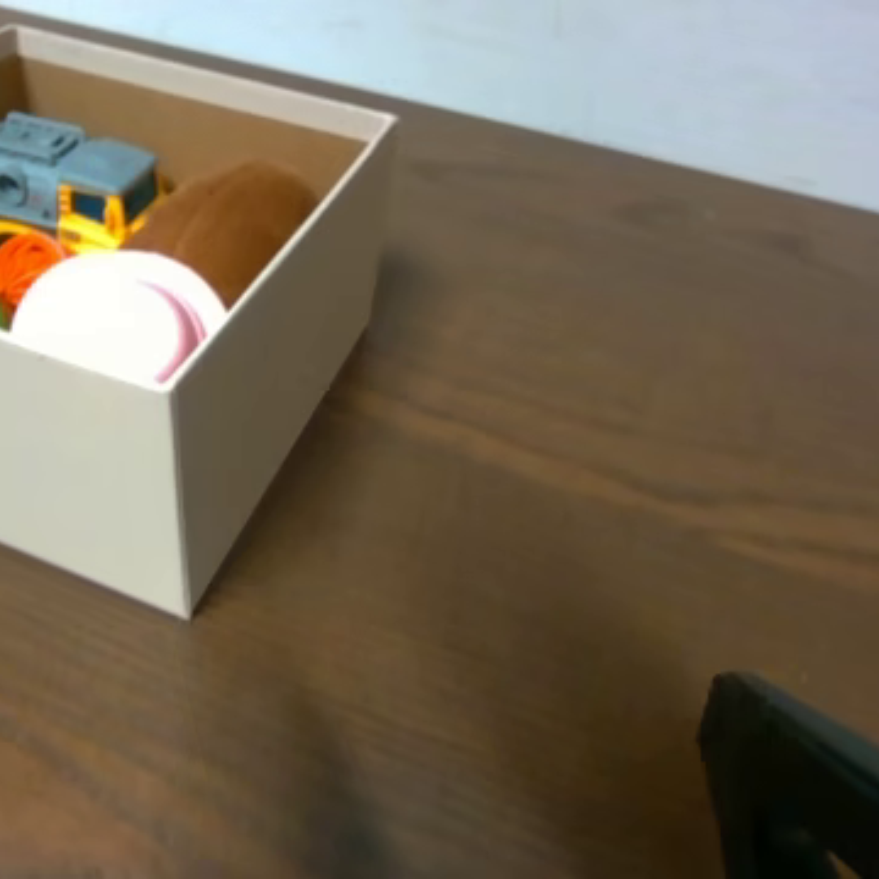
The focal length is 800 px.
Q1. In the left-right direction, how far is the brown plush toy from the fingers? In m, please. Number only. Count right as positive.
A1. -0.032

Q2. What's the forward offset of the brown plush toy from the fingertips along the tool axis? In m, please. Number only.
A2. 0.218

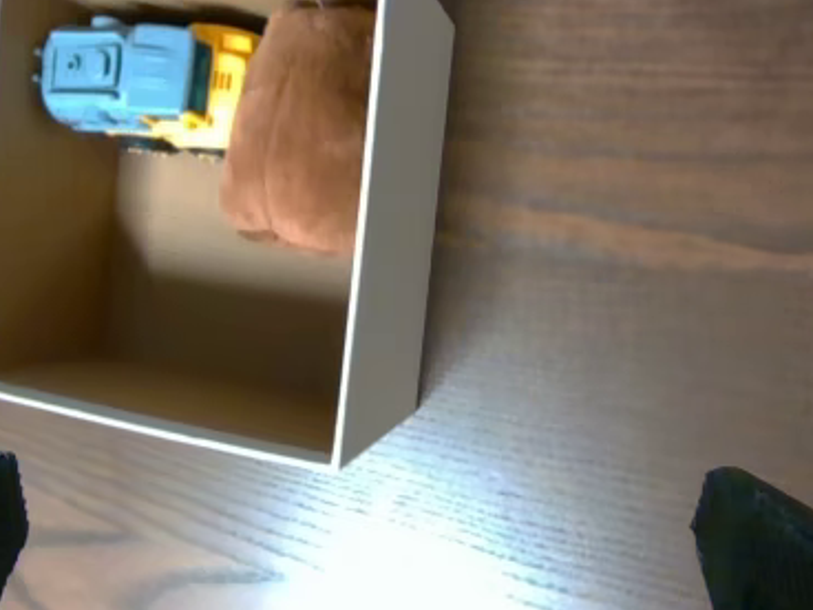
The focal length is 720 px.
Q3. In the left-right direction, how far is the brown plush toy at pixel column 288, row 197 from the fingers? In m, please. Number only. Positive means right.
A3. -0.026

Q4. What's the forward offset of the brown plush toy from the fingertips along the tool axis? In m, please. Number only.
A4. 0.184

